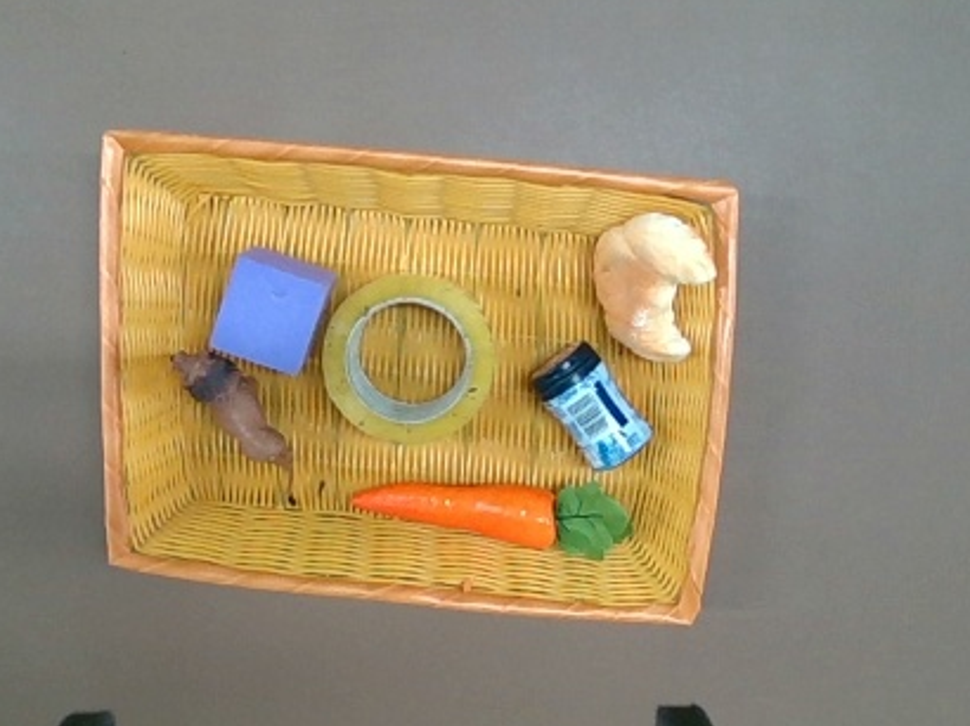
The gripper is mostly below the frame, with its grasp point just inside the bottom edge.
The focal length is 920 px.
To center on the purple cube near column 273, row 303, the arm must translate left.
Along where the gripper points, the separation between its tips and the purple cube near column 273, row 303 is 0.42 meters.
